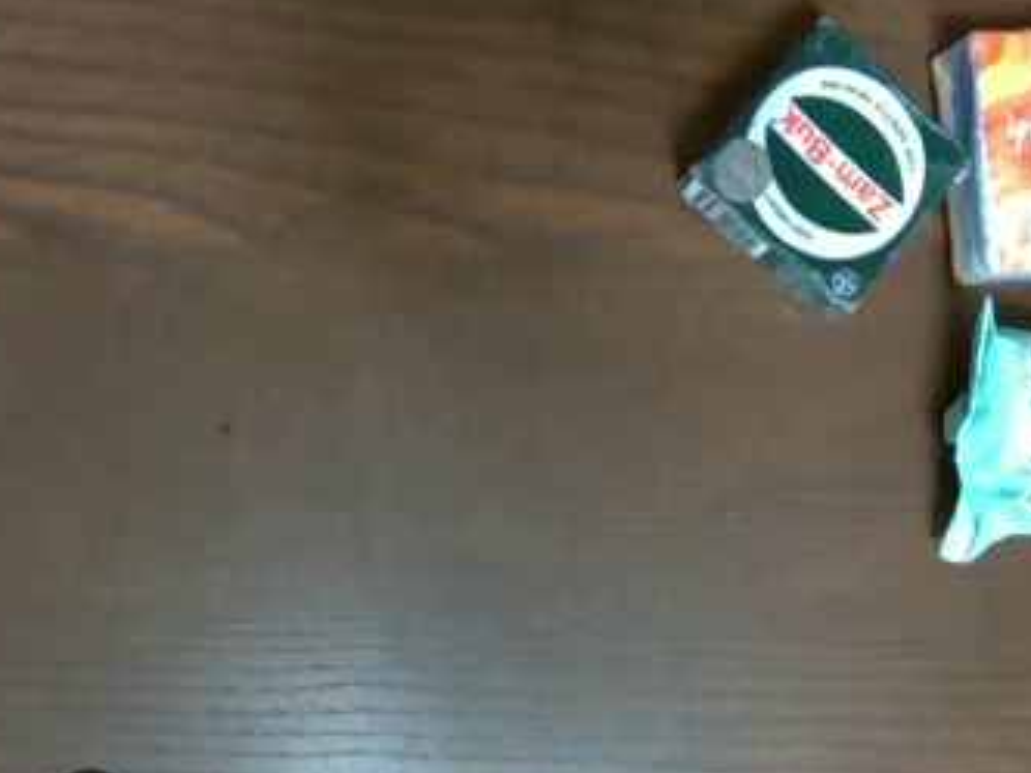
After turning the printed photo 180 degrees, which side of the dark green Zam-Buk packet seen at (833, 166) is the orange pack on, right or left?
Left.
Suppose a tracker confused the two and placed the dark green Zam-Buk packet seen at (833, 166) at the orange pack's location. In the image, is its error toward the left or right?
Right.
